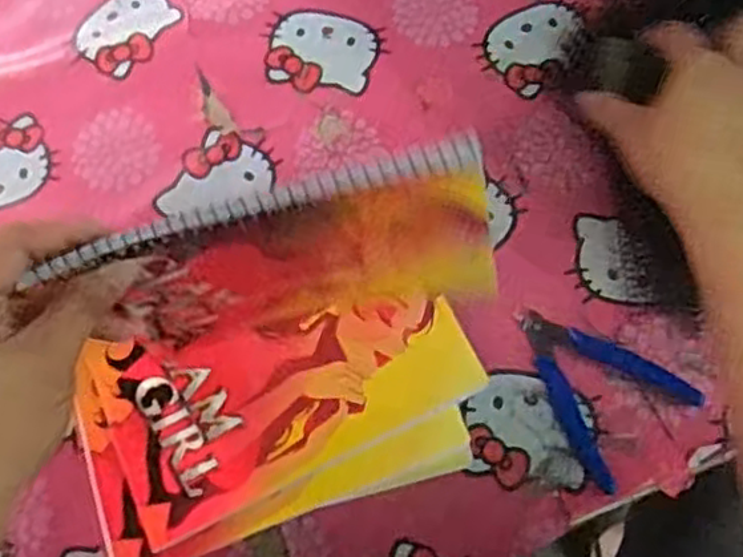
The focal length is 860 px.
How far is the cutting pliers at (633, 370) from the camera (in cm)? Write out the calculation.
Edge pixels: (521, 316), (703, 402)
Actual size across the line of sight: about 12.5 cm
Apparent size = sqrt((703 - 521)^2 + (402 - 316)^2) = 201 px
Distance from the camera = focal length * actual size / apparent size = 860 * 12.5 / 201 = 53.5 cm
